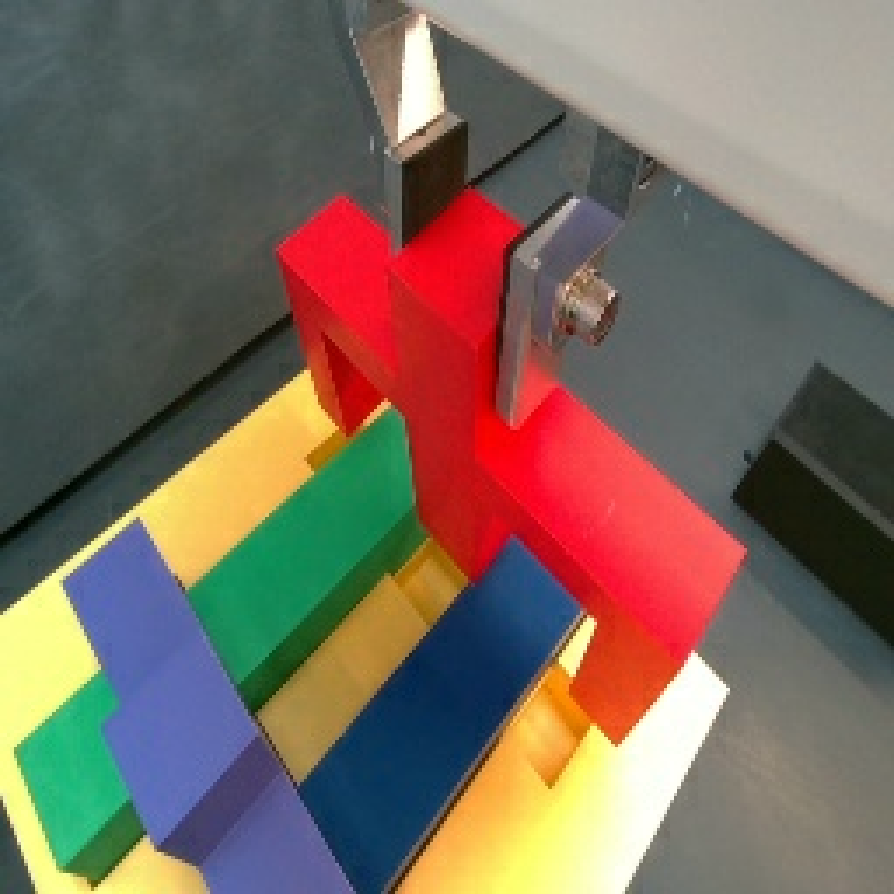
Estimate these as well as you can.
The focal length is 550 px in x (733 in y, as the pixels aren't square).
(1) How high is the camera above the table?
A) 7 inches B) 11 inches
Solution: B)
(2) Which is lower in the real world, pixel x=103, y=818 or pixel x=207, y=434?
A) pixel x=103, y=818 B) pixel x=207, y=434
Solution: B)
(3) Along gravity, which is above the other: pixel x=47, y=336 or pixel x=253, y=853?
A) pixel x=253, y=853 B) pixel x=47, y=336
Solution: A)
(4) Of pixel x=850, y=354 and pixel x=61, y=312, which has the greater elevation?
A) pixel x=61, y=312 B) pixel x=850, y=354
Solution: A)
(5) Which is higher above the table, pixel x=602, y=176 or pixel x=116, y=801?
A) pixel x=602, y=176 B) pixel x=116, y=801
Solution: A)
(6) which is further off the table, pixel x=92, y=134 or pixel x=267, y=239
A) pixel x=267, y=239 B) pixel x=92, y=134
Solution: B)
